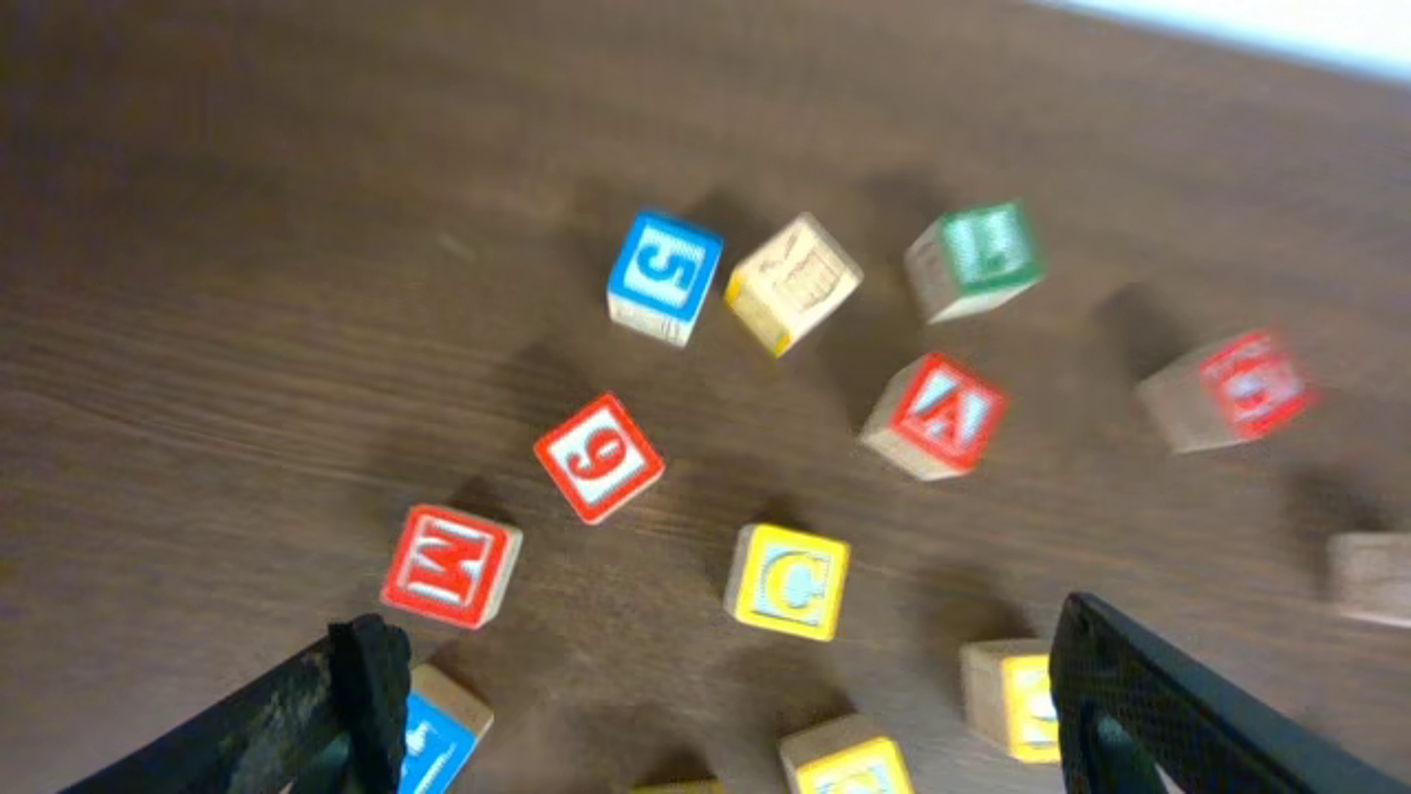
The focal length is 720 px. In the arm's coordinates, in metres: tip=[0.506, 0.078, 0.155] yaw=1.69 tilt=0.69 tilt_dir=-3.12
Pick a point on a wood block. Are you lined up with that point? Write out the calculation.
Wood block: pixel (790, 563)
Going straight down, the gripper lands at: (666, 597)
Offset right in the image ≈ 0.038 m
Offset up in the image ≈ 0.013 m
Image right, in the arm's axes = (cos(yaw), sin(yaw)) = (cos(1.69), sin(1.69)) = (-0.119, 0.993)
Image up, in the arm's axes = (-sin(yaw), cos(yaw)) = (-0.993, -0.119)
Move = offset right * image right + offset up * image up = 0.038 * (-0.119, 0.993) + 0.013 * (-0.993, -0.119) = (-0.017, 0.036) m
New position = tip + move = (0.506, 0.078) + (-0.017, 0.036) = (0.489, 0.114) m
Distance to move = sqrt((-0.017)^2 + 0.036^2) = 0.040 m
Lined up (within 0.02 m)? 0.040 >= 0.02, so no
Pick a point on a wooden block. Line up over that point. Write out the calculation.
Wooden block: pixel (669, 261)
Going straight down, the gripper lands at: (666, 597)
Offset right in the image ≈ -0.002 m
Offset up in the image ≈ 0.110 m
Image right, in the arm's axes = (cos(yaw), sin(yaw)) = (cos(1.69), sin(1.69)) = (-0.119, 0.993)
Image up, in the arm's axes = (-sin(yaw), cos(yaw)) = (-0.993, -0.119)
Move = offset right * image right + offset up * image up = -0.002 * (-0.119, 0.993) + 0.110 * (-0.993, -0.119) = (-0.109, -0.015) m
New position = tip + move = (0.506, 0.078) + (-0.109, -0.015) = (0.397, 0.063) m
Distance to move = sqrt((-0.109)^2 + (-0.015)^2) = 0.110 m
Lined up before the move (within 0.02 m)? 0.110 >= 0.02, so no
